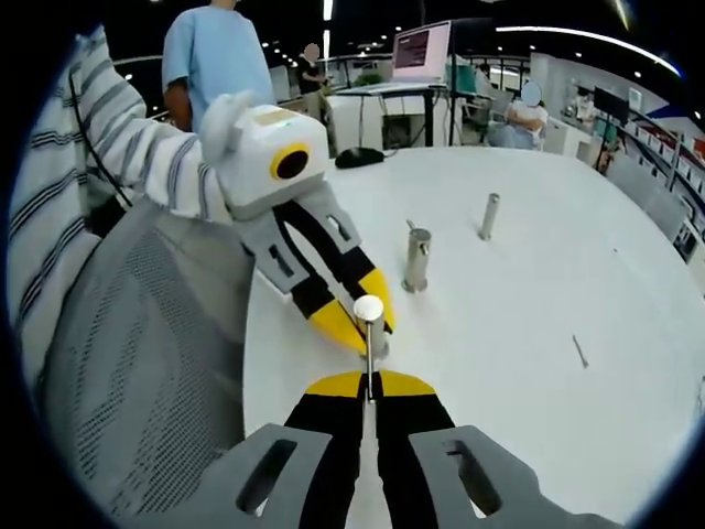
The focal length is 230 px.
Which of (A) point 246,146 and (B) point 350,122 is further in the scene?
(B) point 350,122

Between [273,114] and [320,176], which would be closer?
[273,114]

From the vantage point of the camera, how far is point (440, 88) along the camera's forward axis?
19.69 inches

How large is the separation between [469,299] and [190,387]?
0.932ft

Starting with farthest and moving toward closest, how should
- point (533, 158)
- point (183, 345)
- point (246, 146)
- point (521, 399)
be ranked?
point (533, 158) → point (183, 345) → point (521, 399) → point (246, 146)

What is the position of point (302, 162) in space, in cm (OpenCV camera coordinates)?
(-3.8, -6.5, 13.0)

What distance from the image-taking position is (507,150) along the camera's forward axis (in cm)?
55.8

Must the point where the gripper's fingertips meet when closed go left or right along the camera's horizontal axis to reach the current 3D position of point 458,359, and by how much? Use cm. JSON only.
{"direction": "right", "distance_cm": 7.5}

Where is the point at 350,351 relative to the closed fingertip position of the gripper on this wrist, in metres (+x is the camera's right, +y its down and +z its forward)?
(-0.016, 0.009, 0.066)

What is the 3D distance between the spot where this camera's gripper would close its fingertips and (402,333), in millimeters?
79

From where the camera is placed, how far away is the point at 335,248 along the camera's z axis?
172mm

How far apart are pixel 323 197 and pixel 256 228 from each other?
59 millimetres

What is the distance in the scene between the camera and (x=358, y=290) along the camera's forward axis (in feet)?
0.548

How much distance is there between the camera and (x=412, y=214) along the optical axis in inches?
12.83

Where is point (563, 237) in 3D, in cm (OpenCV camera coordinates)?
(31.6, -5.0, 26.8)

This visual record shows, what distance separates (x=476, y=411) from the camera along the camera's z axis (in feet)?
0.461

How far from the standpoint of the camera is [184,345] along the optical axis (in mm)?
164

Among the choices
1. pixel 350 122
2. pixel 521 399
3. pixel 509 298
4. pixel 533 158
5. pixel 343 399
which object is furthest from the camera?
pixel 350 122

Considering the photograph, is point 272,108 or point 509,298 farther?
point 509,298

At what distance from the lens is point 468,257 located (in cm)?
25.7

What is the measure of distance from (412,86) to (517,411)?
730 millimetres

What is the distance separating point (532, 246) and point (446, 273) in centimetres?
14.8

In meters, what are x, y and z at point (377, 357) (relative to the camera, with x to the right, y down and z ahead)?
(0.010, 0.072, 0.181)

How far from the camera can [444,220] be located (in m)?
0.309

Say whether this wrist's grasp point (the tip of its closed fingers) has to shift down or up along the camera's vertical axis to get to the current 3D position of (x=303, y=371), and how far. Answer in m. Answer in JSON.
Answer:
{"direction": "down", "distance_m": 0.026}

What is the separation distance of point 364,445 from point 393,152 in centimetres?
57.0

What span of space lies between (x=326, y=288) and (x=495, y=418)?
165 millimetres
